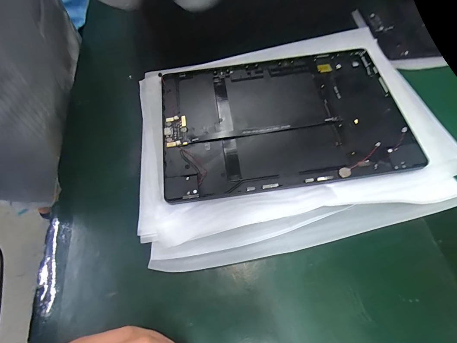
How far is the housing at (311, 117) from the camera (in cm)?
25.7
